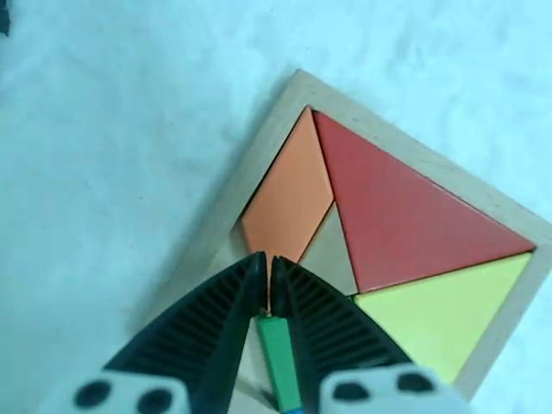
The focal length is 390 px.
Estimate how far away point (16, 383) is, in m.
0.140
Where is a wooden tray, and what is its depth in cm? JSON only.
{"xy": [423, 165], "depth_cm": 14.0}
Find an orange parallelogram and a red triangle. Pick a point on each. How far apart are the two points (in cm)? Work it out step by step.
Orange parallelogram: pixel (289, 194), depth: about 13.7 cm
Red triangle: pixel (405, 216), depth: about 14.0 cm
Offset in the image plane: about 4.3 cm
Depth offset = 14.0 - 13.7 = 0.3 cm
Distance = sqrt(offset in the image plane^2 + depth offset^2) = sqrt(4.3^2 + 0.3^2) = 4.3 cm
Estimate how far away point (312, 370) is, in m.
0.079
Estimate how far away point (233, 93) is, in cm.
14.0
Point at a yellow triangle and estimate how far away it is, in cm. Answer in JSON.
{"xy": [440, 315], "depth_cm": 14.2}
